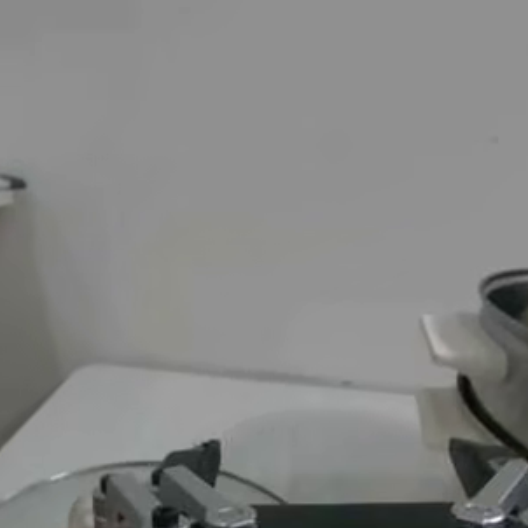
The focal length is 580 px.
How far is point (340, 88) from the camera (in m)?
0.658
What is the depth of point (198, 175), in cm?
69.6
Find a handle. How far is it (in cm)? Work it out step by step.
Location: (464, 348)
Endpoints: (429, 347), (502, 347)
Apparent size = 502 - 429 = 73 px
True size ≈ 4.5 cm
Depth = focal length * true size / apparent size = 580 * 4.5 / 73 = 35.8 cm
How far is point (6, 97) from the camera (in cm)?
67.9
